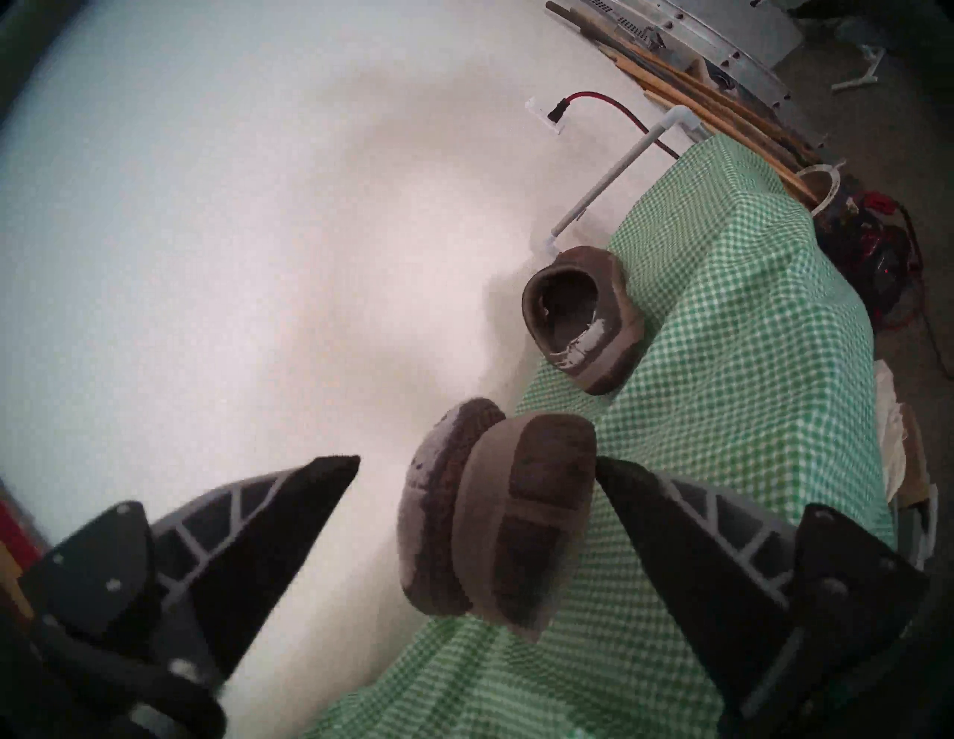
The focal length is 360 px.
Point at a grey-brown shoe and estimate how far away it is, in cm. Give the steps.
Position in the image: (564, 316)
Edge pixels: (536, 342), (632, 302)
Size in pixels = √((632 − 536)² + (342 − 302)²) = 104 px
Actual size ≈ 9.7 cm
Distance = focal length × actual size ÷ size in pixels = 360 × 9.7 ÷ 104 = 33.6 cm
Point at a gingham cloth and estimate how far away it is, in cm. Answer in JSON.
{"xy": [750, 393], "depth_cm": 17.9}
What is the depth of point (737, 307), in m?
0.22
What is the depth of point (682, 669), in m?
0.12
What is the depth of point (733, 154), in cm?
29.6
